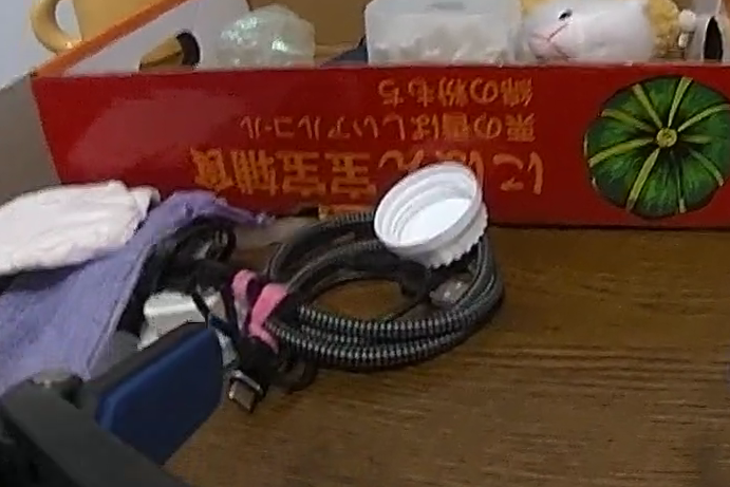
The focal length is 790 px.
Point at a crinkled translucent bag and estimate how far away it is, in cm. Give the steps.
Position in the image: (266, 35)
Edges: (215, 37), (314, 35)
Span in the image = sqrt((314 - 215)^2 + (37 - 35)^2) = 99 px
True span ≈ 5.8 cm
Distance from the camera = focal length * true span / span in the image = 790 * 5.8 / 99 = 46.3 cm
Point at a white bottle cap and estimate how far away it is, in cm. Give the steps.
Position in the image: (430, 218)
Edges: (395, 255), (474, 176)
Span in the image = sqrt((474 - 395)^2 + (255 - 176)^2) = 112 px
True span ≈ 4.1 cm
Distance from the camera = focal length * true span / span in the image = 790 * 4.1 / 112 = 28.9 cm
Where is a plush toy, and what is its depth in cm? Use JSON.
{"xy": [602, 22], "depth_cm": 37.2}
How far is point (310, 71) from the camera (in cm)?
30.0
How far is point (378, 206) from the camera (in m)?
0.299
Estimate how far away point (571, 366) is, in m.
0.244
